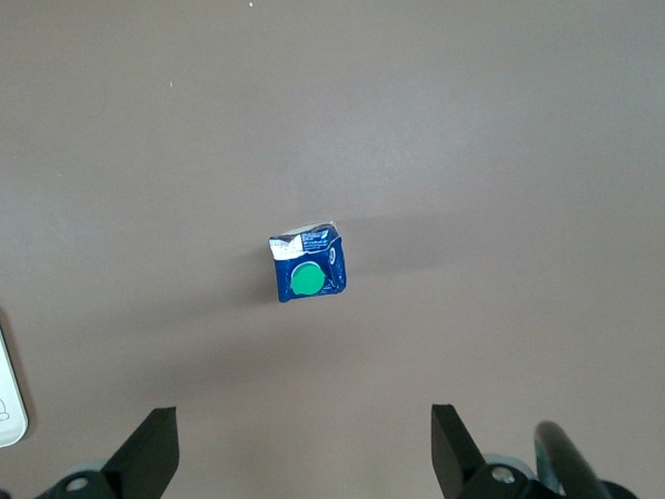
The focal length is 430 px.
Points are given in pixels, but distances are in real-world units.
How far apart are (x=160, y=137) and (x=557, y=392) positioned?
27.89 inches

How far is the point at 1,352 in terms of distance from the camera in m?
0.624

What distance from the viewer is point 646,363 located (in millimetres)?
663

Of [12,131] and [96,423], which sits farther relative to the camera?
[96,423]

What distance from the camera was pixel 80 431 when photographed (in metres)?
0.645

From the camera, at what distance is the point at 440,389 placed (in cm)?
65.6

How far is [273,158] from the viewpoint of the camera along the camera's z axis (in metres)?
0.615

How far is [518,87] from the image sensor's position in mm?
615

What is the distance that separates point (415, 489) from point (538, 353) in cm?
28.9

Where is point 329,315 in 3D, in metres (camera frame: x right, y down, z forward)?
(-0.004, 0.098, 0.639)

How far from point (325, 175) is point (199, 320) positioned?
0.926 ft

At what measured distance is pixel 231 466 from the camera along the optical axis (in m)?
0.658

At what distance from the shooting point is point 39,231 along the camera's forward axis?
0.614 m

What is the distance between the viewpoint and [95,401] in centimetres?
64.1

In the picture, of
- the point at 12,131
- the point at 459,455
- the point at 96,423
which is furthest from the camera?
the point at 96,423

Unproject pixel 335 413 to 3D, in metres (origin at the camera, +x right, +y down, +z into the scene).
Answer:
(0.004, 0.252, 0.655)

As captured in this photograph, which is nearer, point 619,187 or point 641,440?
point 619,187

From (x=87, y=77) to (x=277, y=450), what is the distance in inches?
24.01

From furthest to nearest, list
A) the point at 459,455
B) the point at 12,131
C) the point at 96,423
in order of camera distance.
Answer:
the point at 96,423 > the point at 12,131 > the point at 459,455

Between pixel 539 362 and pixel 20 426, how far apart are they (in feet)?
2.604

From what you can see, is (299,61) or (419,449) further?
(419,449)

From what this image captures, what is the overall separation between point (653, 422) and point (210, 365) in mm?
701

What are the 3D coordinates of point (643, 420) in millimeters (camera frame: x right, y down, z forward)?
(494, 272, 672)
